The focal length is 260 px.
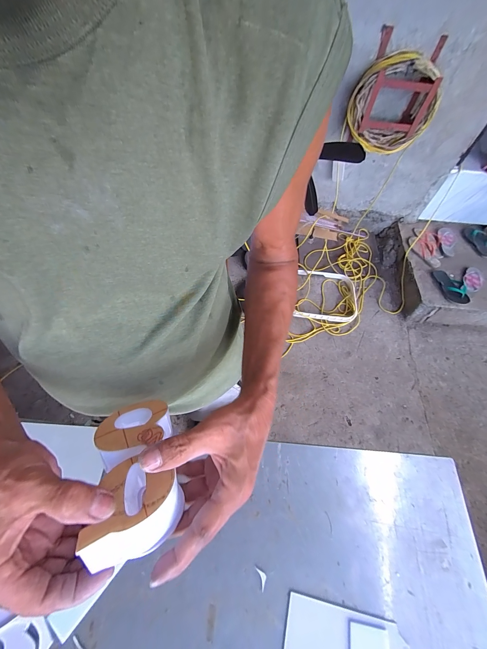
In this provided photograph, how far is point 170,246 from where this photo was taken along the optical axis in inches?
8.72

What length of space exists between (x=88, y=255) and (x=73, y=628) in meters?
0.502

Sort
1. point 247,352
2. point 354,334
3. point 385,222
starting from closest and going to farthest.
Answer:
1. point 247,352
2. point 354,334
3. point 385,222

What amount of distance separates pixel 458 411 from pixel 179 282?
62.06 inches

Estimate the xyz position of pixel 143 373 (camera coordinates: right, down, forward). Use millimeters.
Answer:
(-114, 57, 293)

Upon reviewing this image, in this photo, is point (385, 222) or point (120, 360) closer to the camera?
point (120, 360)

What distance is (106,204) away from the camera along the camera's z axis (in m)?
0.169

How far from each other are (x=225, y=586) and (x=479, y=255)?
1.986 metres

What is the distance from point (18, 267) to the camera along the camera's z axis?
0.606ft

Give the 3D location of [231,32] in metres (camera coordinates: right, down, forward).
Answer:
(-0.006, -0.157, 0.137)

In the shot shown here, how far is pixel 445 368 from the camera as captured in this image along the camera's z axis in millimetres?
1349

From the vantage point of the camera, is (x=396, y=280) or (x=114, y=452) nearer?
(x=114, y=452)

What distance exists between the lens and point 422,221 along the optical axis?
1511 millimetres

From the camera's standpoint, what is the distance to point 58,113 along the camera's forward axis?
127 mm

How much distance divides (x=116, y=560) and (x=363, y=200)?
5.652 feet

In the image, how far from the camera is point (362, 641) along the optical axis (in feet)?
1.133

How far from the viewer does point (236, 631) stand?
349 mm

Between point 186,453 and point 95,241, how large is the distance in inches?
7.18

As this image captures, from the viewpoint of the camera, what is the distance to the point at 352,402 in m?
1.248

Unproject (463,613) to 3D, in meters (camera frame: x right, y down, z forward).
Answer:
(0.315, 0.415, 0.366)

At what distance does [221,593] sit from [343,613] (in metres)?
0.173

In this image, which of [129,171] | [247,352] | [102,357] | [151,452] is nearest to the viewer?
[129,171]
